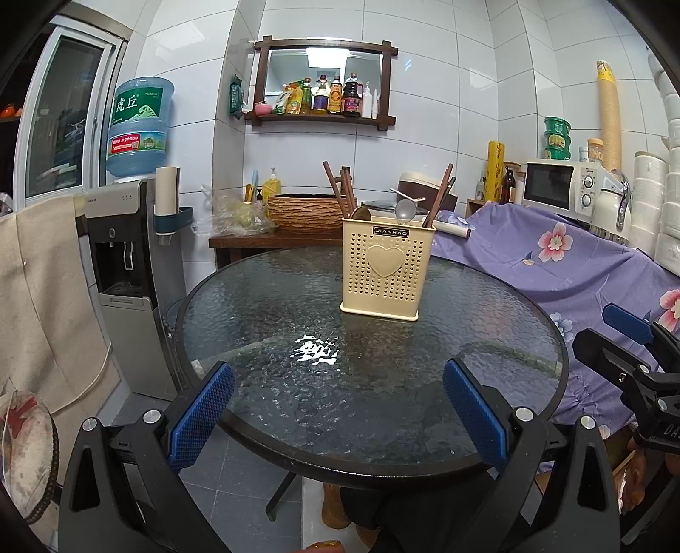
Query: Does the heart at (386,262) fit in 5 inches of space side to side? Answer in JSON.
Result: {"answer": true}
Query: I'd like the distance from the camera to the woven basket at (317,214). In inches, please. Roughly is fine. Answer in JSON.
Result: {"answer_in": 37}
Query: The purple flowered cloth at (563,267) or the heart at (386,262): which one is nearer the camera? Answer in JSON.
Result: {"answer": "heart"}
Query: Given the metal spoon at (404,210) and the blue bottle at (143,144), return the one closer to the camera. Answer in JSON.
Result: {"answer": "metal spoon"}
